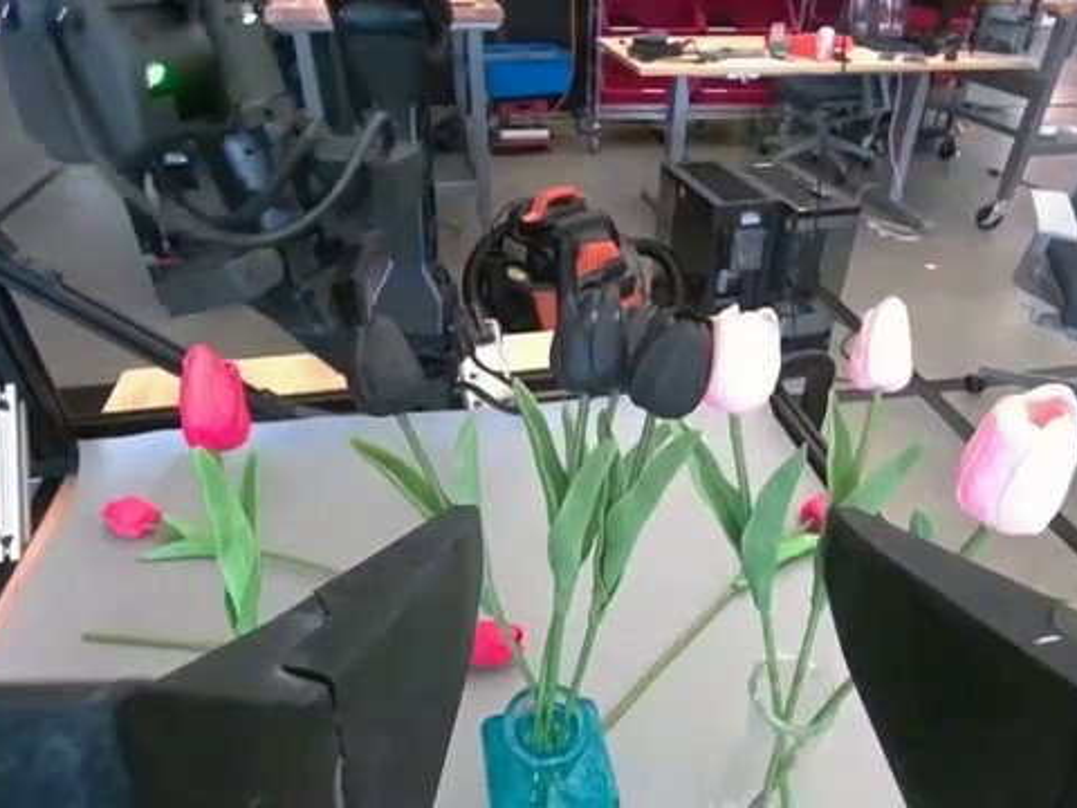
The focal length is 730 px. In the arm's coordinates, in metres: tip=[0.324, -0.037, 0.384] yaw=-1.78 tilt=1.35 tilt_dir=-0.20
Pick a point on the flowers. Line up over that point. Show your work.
Flowers: at (638, 357)
Where the gripper would land: below the picture
Offset right in the picture ≈ 0.008 m
Offset up in the picture ≈ 0.178 m
Picture right, in the arm's axes = (cos(yaw), sin(yaw)) = (cos(-1.78), sin(-1.78)) = (-0.208, -0.978)
Picture up, in the arm's axes = (-sin(yaw), cos(yaw)) = (0.978, -0.208)
Move = offset right × picture right + offset up × picture up = 0.008 × (-0.208, -0.978) + 0.178 × (0.978, -0.208) = (0.172, -0.045) m
Target = tip + move = (0.324, -0.037) + (0.172, -0.045) = (0.496, -0.082) m
Distance to move = √(0.172² + (-0.045)²) = 0.178 m
Lined up already (within 0.02 m)? 0.178 ≥ 0.02, so no
